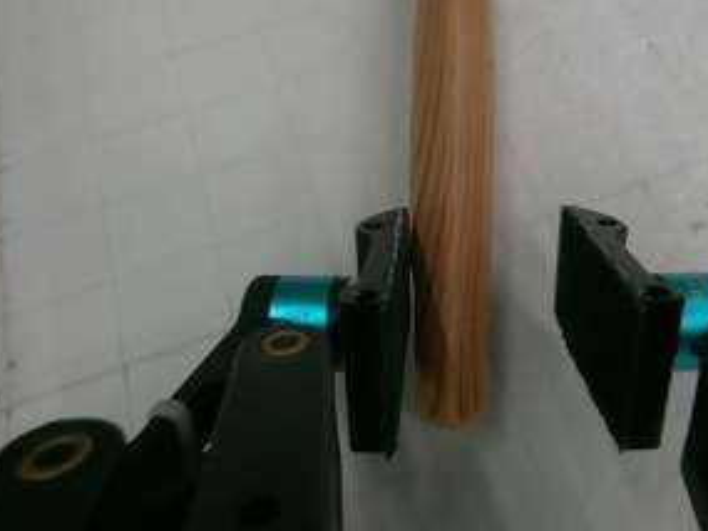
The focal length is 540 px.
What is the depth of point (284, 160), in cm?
12.8
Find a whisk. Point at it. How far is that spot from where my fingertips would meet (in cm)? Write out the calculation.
Where the fingertips would meet: at (471, 264), depth ≈ 11.2 cm
Whisk: at (450, 172), depth ≈ 9.6 cm
Ahead = object depth - fingertip depth = 9.6 - 11.2 = -1.6 cm
Right of the fingertips ≈ -0.5 cm
Down from the fingertips ≈ -1.7 cm
Distance = √(ahead² + right² + down²) = √((-1.6)² + (-0.5)² + (-1.7)²) = 2.4 cm
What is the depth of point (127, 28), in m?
0.146
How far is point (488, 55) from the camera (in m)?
0.109
